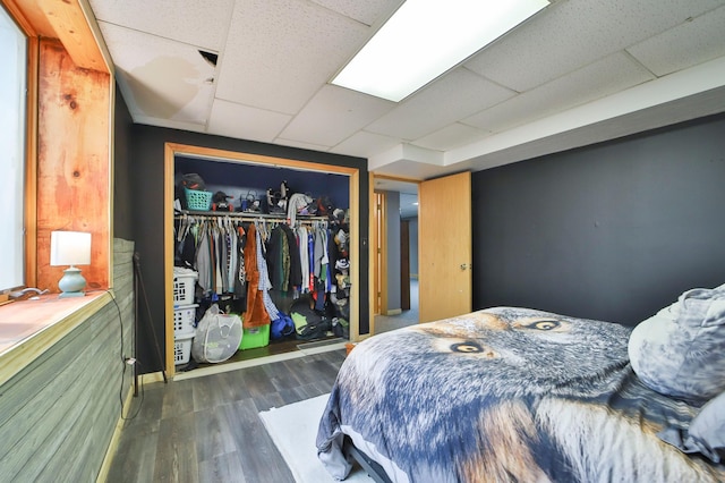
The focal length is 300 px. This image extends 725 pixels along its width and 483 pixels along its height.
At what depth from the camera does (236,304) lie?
376cm

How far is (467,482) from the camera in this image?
3.33 feet

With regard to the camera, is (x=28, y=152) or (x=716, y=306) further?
(x=28, y=152)

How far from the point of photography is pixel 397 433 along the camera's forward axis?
1.25 m

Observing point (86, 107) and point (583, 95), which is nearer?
point (86, 107)

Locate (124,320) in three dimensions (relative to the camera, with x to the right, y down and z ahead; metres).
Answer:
(-1.66, 0.55, 2.12)

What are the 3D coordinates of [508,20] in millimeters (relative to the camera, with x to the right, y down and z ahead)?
(684, -1035, 1431)

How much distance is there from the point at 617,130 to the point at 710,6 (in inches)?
46.0

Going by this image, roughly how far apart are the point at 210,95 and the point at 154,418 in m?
2.27

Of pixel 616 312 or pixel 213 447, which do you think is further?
pixel 616 312

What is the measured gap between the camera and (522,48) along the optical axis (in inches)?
64.4

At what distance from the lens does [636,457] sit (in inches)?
31.0

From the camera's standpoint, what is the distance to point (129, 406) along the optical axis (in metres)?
2.19

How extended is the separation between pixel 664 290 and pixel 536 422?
2.27 metres

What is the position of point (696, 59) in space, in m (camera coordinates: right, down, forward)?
(1.93, -1.05, 1.76)

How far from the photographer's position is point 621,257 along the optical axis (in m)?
2.56

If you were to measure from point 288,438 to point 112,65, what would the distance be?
2440 millimetres

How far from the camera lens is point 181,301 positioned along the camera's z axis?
296 cm

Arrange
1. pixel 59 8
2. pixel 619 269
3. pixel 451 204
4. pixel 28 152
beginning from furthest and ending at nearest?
pixel 451 204 → pixel 619 269 → pixel 28 152 → pixel 59 8

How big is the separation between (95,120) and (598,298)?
392 centimetres

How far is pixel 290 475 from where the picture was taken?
5.19 feet

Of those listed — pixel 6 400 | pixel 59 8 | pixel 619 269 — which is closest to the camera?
pixel 6 400

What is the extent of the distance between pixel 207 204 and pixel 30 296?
6.51ft
